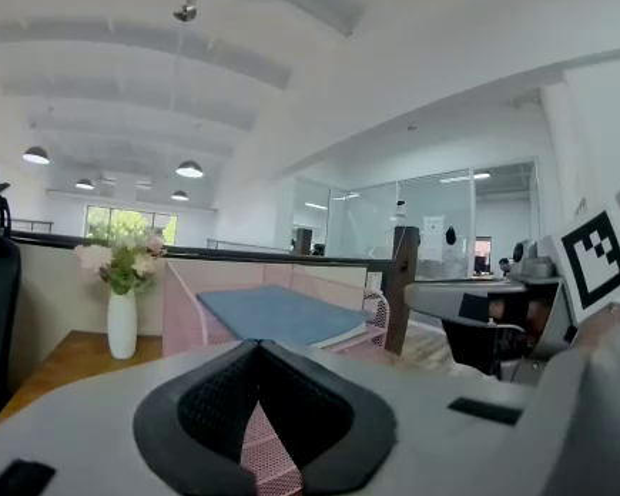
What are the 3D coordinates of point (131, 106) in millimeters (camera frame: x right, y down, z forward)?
(-3216, -2702, 2655)

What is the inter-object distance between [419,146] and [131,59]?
473.2 cm

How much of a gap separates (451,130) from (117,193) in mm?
6854

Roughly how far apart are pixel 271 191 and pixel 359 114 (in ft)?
7.249

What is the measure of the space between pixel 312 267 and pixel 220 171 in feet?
16.839

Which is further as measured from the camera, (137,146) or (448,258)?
(137,146)

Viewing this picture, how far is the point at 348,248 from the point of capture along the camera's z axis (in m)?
4.620

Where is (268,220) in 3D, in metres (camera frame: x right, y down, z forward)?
(-0.730, -0.499, 3.771)

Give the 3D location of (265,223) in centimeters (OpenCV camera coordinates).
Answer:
(-79.6, -45.6, 384.1)

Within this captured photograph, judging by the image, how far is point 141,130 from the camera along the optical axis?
3.379 meters

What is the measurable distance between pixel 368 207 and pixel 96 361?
14.577 ft

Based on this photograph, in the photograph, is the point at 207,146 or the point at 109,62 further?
the point at 207,146

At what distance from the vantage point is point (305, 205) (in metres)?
4.340

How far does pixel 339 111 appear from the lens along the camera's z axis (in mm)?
2127

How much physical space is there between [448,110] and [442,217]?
2.025m

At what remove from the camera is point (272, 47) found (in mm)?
2269

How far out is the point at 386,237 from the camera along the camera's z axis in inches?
154.84

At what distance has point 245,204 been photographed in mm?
4517

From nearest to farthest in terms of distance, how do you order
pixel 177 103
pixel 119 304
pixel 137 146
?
pixel 119 304 → pixel 177 103 → pixel 137 146

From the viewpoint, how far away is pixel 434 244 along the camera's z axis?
10.536 ft

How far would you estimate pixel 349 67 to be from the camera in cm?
196.7

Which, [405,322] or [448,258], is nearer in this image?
[405,322]

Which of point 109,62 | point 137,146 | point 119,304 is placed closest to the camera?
point 119,304
